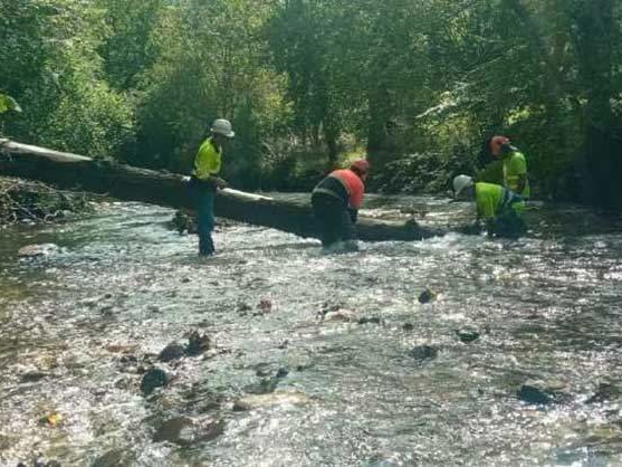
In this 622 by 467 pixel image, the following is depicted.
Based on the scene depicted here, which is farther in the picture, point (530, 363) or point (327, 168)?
point (327, 168)

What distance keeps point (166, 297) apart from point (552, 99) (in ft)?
54.3

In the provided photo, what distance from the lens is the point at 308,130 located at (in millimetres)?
50916

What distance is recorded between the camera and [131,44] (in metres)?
65.3

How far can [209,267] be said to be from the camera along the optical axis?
15.6 meters

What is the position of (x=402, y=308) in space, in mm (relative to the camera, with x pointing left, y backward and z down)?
(-1111, -11232, 913)

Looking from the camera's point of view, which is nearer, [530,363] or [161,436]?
[161,436]

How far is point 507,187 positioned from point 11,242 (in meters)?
11.0

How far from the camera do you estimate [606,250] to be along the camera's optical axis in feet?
52.2

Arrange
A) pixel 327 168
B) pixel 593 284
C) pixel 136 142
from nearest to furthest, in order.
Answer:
pixel 593 284
pixel 327 168
pixel 136 142

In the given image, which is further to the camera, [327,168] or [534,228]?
[327,168]

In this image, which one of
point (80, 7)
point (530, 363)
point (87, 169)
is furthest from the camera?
point (80, 7)

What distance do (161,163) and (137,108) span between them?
3409mm

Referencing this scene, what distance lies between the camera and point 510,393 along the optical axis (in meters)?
7.53

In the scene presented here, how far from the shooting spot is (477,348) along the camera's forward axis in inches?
358

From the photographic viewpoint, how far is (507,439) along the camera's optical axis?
21.3 ft

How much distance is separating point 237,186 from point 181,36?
10.2m

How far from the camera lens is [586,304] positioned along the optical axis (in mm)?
11100

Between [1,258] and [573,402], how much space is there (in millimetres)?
13525

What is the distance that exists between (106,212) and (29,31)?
6057 mm

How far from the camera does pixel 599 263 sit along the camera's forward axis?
47.6 ft

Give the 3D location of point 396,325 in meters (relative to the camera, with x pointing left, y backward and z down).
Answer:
(-0.95, -10.26, 1.02)

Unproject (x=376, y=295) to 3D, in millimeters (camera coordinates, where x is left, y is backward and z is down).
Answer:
(-867, -12179, 814)
